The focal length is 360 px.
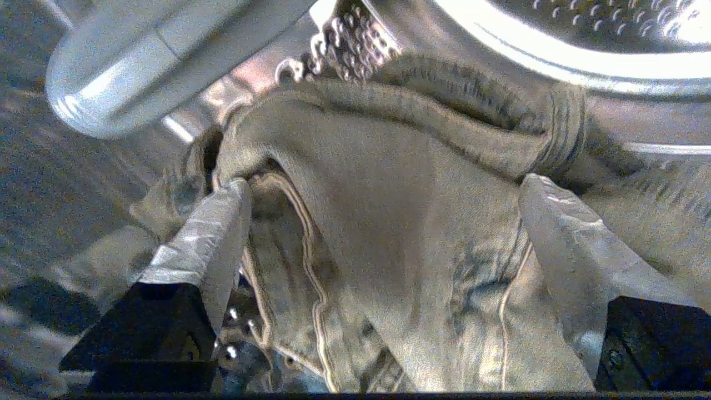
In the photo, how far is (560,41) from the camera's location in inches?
10.92

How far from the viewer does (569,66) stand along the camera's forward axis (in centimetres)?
28.1

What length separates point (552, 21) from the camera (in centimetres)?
27.6

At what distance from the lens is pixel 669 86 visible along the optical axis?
26.8 centimetres
